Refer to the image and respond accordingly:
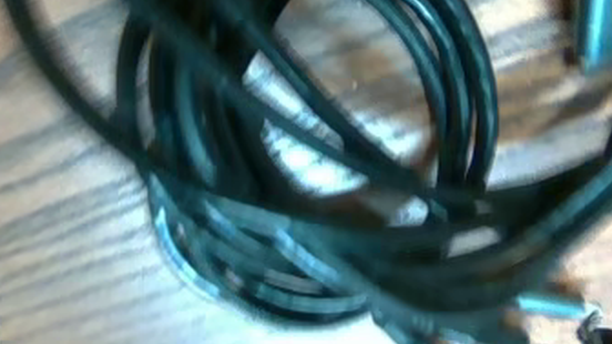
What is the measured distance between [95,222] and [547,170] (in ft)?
0.37

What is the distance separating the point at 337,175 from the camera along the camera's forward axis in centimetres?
14.4

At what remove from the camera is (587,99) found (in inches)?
5.51

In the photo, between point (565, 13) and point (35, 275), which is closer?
point (565, 13)

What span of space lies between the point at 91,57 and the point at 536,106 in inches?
3.96

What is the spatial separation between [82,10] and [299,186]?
0.205ft

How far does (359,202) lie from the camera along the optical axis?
14.9 cm

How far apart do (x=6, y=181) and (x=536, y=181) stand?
12.1cm

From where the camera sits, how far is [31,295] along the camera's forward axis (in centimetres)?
15.4

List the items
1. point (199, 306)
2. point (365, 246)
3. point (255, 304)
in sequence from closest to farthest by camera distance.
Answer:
point (365, 246) < point (255, 304) < point (199, 306)

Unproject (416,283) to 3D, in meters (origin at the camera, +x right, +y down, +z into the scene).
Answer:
(0.022, 0.022, 0.121)

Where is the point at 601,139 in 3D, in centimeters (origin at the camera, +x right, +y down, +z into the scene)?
(7.3, -0.8, 14.7)

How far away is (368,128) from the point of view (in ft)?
0.45

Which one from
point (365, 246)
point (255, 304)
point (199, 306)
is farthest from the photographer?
point (199, 306)

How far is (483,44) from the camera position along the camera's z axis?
121mm

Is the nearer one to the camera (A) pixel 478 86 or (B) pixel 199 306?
(A) pixel 478 86

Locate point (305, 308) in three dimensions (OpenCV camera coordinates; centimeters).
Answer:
(0.0, 3.2, 14.1)

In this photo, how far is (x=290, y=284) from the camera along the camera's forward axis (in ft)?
0.45

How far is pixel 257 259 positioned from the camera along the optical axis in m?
0.13

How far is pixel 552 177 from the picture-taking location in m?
0.14

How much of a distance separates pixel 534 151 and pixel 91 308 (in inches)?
4.78

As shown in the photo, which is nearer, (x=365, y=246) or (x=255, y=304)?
(x=365, y=246)

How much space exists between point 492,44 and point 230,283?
79 millimetres
